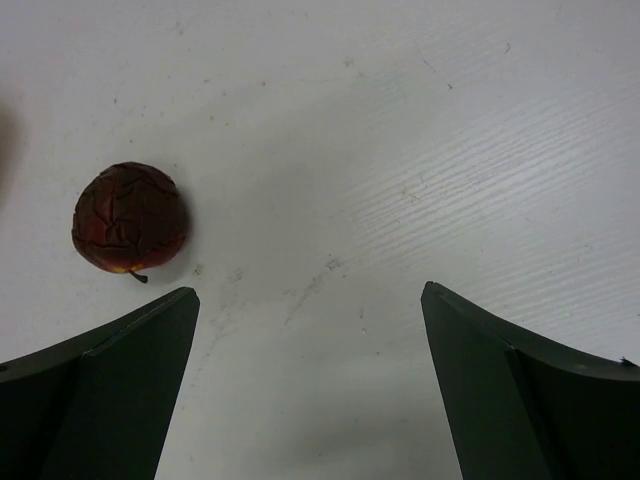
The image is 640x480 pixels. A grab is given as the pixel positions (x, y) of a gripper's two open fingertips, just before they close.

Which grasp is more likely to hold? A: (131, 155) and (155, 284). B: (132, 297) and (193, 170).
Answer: A

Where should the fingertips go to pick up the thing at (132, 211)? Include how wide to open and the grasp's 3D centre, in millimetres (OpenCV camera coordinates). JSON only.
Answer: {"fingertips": [[129, 286], [142, 158]], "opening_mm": 83, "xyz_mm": [-119, -14, 251]}

